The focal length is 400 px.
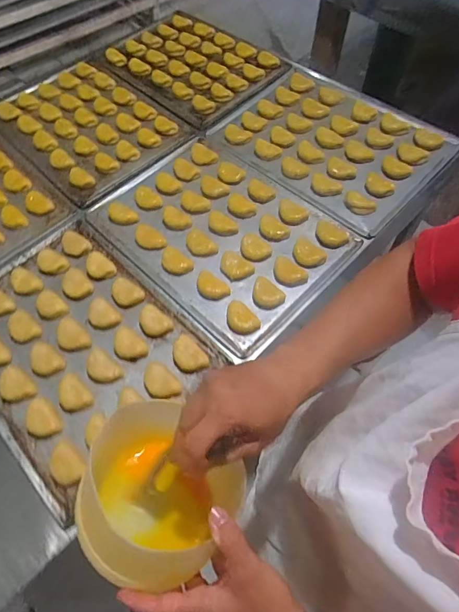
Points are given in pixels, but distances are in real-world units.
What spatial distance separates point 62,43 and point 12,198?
1.90 meters

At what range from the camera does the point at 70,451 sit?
22.97 inches

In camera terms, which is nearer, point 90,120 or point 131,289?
point 131,289

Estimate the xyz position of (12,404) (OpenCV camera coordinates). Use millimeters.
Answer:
(-341, 153, 628)

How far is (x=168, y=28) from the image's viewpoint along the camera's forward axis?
1.11m

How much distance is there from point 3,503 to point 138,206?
553 mm

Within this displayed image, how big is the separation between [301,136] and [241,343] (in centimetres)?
50.8

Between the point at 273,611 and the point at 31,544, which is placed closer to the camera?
the point at 273,611

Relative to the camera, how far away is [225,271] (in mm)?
746

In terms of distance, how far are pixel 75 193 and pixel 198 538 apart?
2.258 feet

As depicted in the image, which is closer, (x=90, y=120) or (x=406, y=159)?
(x=406, y=159)

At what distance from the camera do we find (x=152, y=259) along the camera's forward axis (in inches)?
29.71

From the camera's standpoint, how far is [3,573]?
1.745ft

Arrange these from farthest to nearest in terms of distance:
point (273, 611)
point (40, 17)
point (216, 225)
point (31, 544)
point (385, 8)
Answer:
point (40, 17), point (385, 8), point (216, 225), point (31, 544), point (273, 611)

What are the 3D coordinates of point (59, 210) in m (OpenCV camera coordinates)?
(-0.354, -0.199, 0.823)

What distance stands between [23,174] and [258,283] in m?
0.58

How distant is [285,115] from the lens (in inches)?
36.49

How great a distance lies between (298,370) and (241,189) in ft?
1.77

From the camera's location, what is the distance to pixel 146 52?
1062mm

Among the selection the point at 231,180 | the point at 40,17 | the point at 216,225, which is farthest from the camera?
the point at 40,17

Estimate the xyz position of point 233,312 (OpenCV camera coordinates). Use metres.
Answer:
(0.006, 0.010, 0.674)

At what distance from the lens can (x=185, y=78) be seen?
104.2 centimetres

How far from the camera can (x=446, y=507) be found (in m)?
0.27
